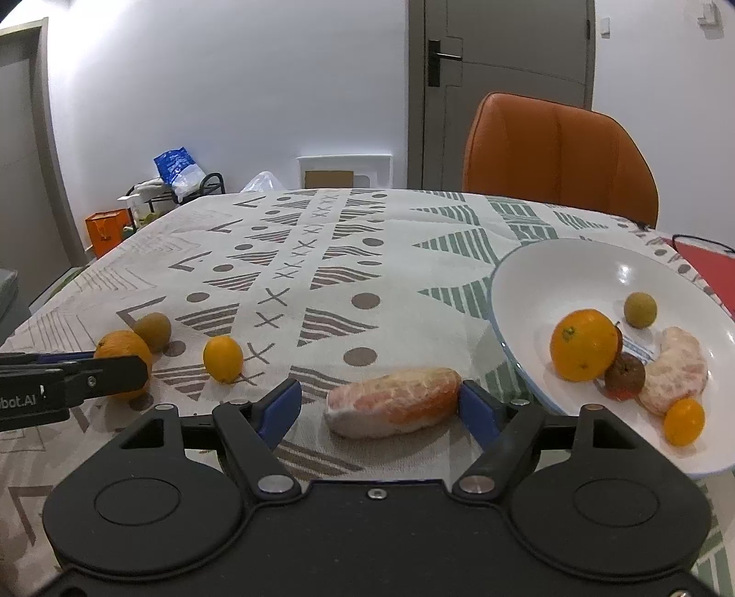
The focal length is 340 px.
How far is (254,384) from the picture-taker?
0.578ft

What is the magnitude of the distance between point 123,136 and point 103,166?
31.2cm

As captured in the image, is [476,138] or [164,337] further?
[476,138]

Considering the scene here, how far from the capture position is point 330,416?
0.142 m

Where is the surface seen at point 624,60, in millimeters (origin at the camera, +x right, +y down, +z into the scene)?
(991, -973, 834)

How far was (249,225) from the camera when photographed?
14.00 inches

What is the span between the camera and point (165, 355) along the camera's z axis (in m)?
0.192

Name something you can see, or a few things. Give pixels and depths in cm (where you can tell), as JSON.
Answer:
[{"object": "orange chair", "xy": [561, 151], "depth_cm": 60.7}, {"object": "green fruit", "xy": [640, 310], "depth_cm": 18.9}, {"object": "white plate", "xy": [542, 276], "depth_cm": 21.4}, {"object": "dark red fruit", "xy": [624, 374], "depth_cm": 14.2}, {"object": "small orange fruit", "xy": [683, 421]}]

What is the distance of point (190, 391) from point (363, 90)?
156.9 cm

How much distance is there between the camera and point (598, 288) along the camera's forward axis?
0.220 m

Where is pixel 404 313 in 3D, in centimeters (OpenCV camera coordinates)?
(1.7, 0.7, 22.0)

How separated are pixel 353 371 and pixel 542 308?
0.412 feet

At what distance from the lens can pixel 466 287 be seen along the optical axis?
24.3 cm

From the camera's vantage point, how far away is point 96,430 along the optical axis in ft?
0.453

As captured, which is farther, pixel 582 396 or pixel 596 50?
pixel 596 50

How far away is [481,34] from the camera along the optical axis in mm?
1118

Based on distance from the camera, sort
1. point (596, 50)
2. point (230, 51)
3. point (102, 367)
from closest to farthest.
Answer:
point (102, 367), point (596, 50), point (230, 51)

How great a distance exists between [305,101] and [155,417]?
66.25 inches
